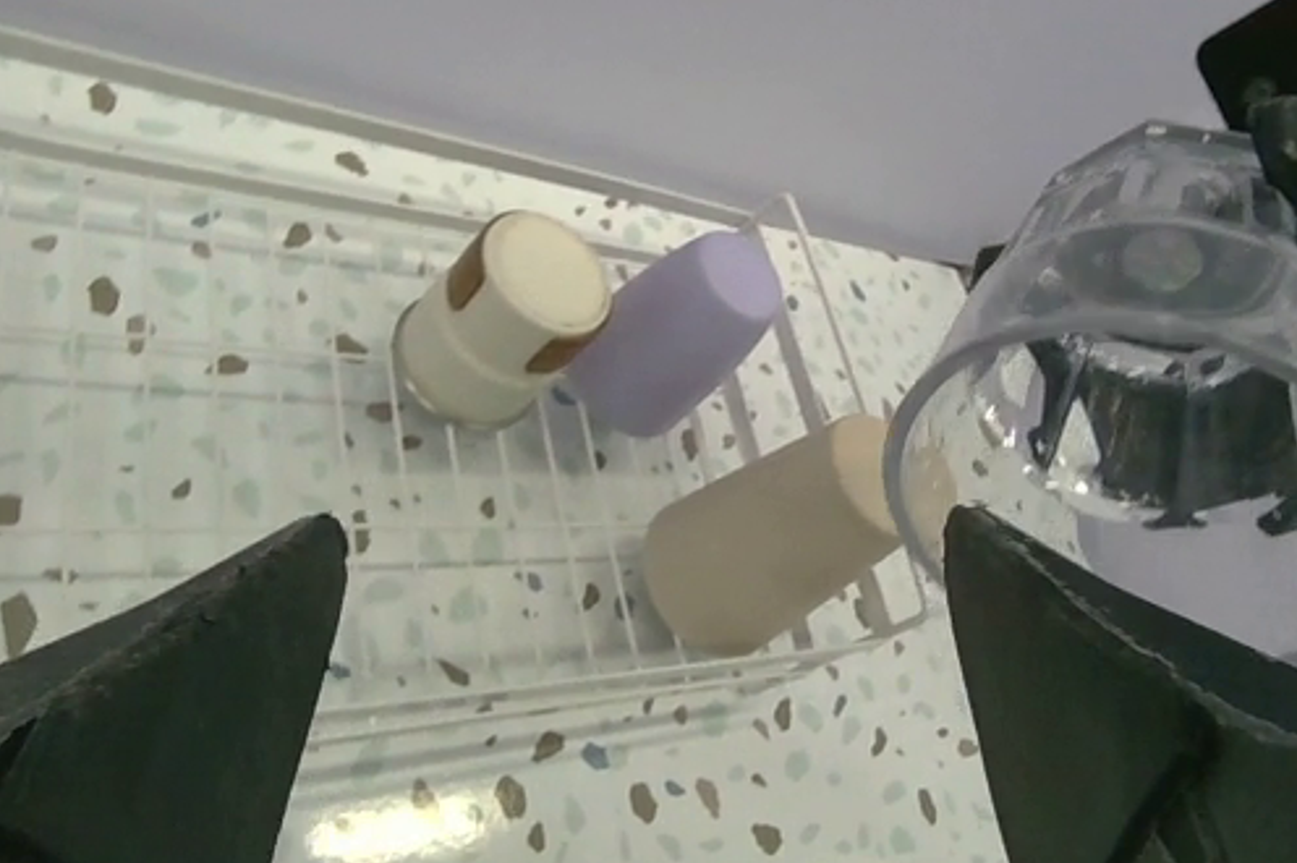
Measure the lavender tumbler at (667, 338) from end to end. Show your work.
True size ≈ 12.5 cm
Opposite edges: (592, 414), (762, 244)
Size in pixels = √((762 - 592)² + (414 - 244)²) = 240 px
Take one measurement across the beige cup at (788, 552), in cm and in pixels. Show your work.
True size ≈ 7.2 cm
Opposite edges: (745, 466), (815, 606)
Size in pixels = √((815 - 745)² + (606 - 466)²) = 157 px
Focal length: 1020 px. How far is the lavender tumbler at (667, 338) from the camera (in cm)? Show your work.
Distance from the camera = focal length × true size / size in pixels = 1020 × 12.5 / 240 = 53.1 cm
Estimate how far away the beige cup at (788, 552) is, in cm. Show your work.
Distance from the camera = focal length × true size / size in pixels = 1020 × 7.2 / 157 = 46.8 cm
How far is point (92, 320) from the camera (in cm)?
45.1
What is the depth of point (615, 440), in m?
0.605
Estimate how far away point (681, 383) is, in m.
0.514
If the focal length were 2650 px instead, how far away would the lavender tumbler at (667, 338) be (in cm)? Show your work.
Distance from the camera = focal length × true size / size in pixels = 2650 × 12.5 / 240 = 138.0 cm
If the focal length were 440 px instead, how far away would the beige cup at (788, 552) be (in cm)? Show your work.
Distance from the camera = focal length × true size / size in pixels = 440 × 7.2 / 157 = 20.2 cm
